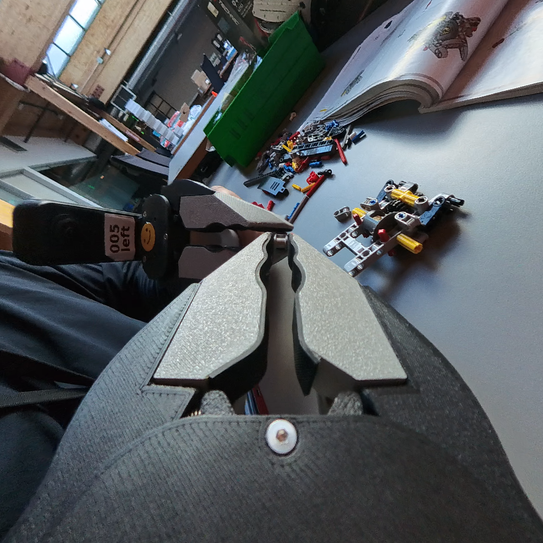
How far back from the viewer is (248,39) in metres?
0.637

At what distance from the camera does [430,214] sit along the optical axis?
158 mm

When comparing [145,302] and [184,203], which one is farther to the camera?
[145,302]

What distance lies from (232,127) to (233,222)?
17.34 inches

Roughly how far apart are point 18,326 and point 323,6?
73.0 centimetres

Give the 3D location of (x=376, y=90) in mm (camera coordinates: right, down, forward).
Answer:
(107, -184, 246)

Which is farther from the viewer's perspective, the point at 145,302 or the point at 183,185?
the point at 145,302

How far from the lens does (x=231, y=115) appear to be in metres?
0.500

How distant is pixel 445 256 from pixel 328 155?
8.46 inches

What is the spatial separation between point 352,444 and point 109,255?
0.225 m

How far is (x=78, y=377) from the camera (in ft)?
0.891

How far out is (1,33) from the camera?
3467 mm

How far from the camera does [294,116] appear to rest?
0.493 m

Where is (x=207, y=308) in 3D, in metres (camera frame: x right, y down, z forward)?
(-0.021, 0.012, 0.087)

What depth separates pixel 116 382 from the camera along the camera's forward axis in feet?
0.215

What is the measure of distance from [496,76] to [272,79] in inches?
16.52

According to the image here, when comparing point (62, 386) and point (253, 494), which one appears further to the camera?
point (62, 386)

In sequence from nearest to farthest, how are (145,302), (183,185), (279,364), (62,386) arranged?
(183,185) < (279,364) < (62,386) < (145,302)

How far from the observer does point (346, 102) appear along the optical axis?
299mm

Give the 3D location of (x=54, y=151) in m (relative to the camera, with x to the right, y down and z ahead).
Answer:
(-4.197, -2.359, 5.026)

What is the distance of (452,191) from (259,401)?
0.221 meters

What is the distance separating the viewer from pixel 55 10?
3.478 m

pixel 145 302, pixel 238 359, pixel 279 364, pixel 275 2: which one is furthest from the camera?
pixel 275 2
